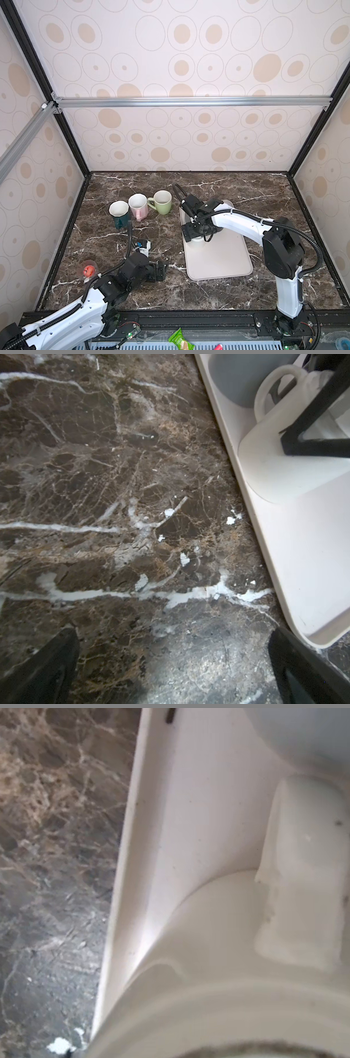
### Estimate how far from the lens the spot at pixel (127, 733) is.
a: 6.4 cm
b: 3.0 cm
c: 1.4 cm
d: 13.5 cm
d

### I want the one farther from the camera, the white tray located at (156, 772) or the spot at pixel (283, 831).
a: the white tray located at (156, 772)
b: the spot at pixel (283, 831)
a

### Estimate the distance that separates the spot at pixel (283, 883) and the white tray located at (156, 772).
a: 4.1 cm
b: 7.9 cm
b

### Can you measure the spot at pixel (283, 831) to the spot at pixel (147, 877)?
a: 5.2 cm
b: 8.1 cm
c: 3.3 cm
b

